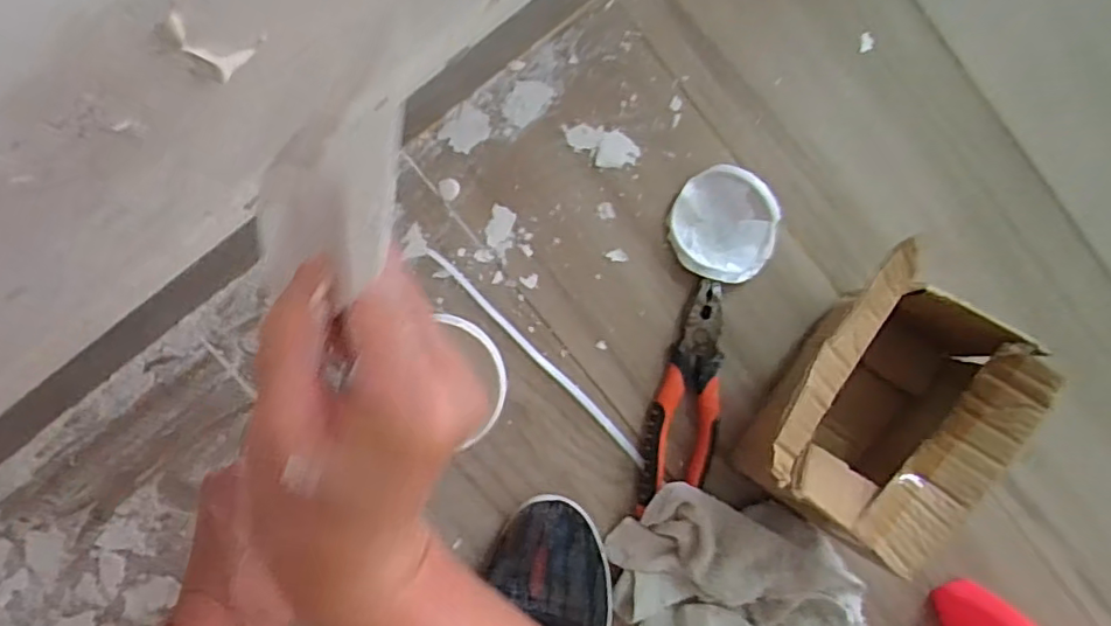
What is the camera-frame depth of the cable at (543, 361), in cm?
53.4
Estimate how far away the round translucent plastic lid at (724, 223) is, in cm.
53.9
